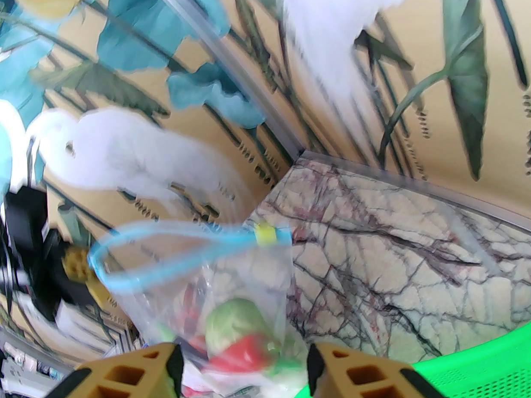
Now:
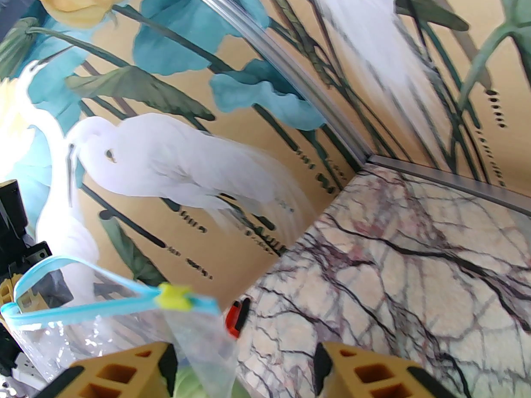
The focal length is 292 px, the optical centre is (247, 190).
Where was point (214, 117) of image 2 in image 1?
[168, 114]
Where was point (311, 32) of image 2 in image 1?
[269, 46]
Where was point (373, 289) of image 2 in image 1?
[319, 261]
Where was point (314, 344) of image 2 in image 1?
[274, 310]
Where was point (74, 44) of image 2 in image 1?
[40, 34]
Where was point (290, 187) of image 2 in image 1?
[232, 178]
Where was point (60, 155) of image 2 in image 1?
[21, 148]
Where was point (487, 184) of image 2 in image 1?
[411, 178]
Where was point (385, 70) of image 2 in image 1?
[331, 86]
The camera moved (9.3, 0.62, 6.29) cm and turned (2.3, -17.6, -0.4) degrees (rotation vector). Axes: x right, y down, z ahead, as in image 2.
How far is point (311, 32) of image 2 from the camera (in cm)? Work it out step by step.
Match in image 1: (269, 46)
Lens distortion: too large to triangulate
Depth by eye ~ 42.7 cm
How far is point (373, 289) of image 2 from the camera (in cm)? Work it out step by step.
Match in image 1: (319, 261)
Lens distortion: too large to triangulate
Depth by eye ~ 37.4 cm
